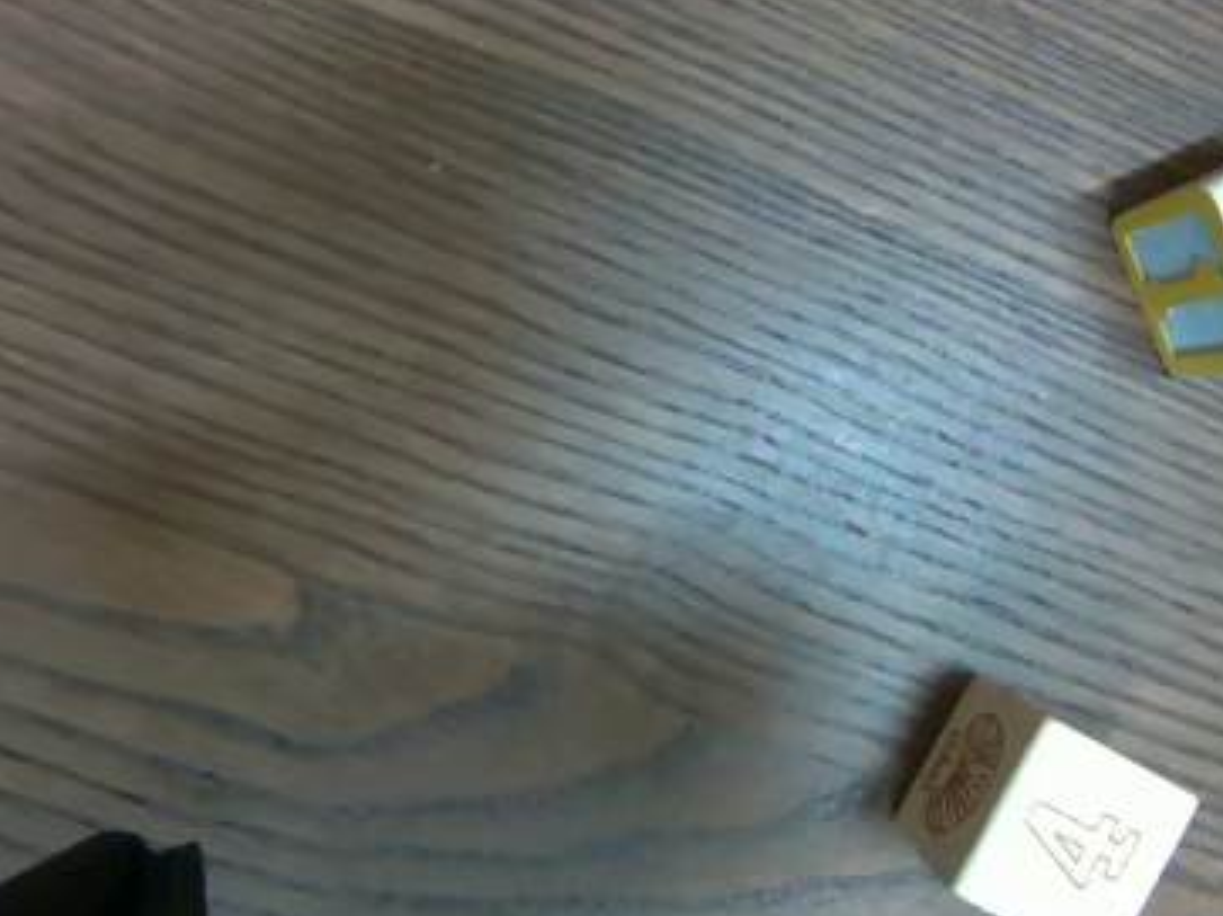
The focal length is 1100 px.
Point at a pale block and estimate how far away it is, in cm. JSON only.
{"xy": [1042, 819], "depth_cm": 16.2}
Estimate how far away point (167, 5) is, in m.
0.166
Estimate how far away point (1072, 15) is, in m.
0.185
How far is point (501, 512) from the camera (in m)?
0.178
